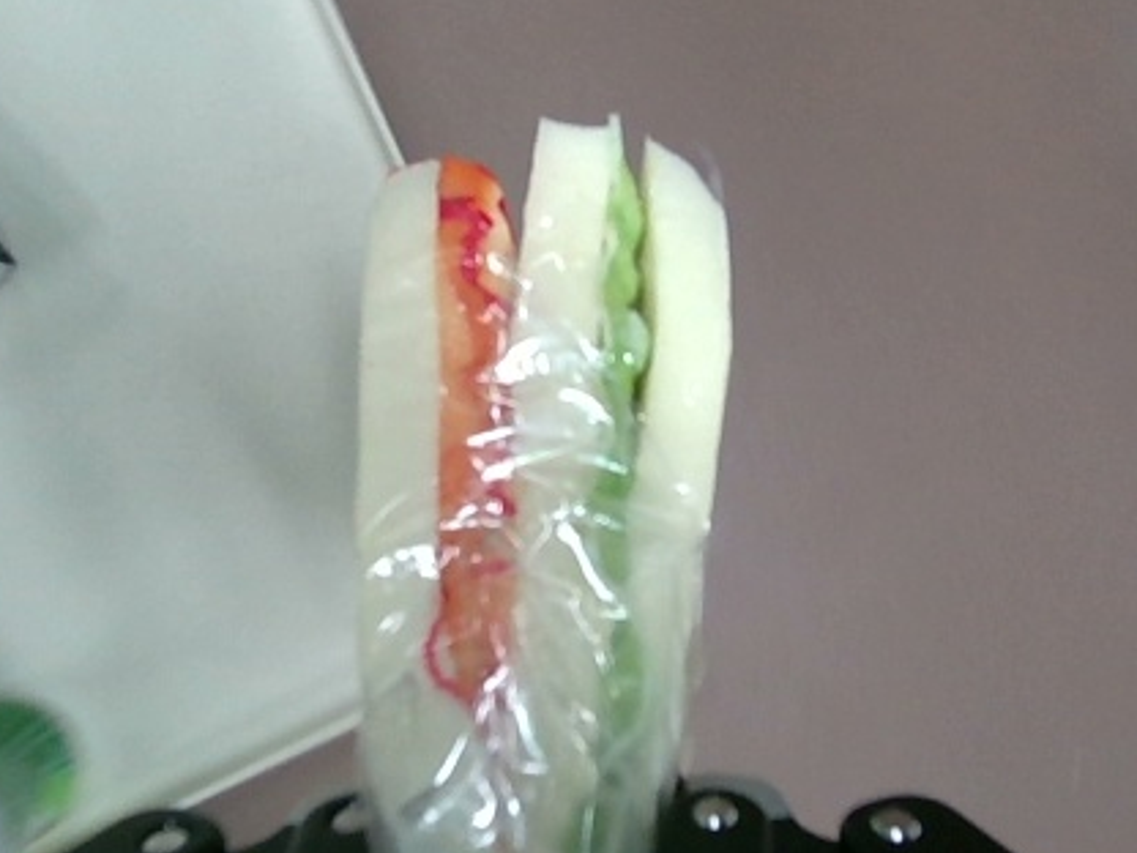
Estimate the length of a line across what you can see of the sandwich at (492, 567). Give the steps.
Actual span: about 4.2 cm
Endpoints: (362, 567), (703, 567)
Span in the image = 703 - 362 = 341 px
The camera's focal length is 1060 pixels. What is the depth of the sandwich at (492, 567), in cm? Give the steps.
Depth = focal length * actual span / span in the image = 1060 * 4.2 / 341 = 13.1 cm
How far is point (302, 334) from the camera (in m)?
0.375
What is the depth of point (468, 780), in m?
0.109
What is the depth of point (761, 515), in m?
0.402
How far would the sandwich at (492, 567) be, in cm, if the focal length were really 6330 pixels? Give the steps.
Depth = focal length * actual span / span in the image = 6330 * 4.2 / 341 = 78.0 cm
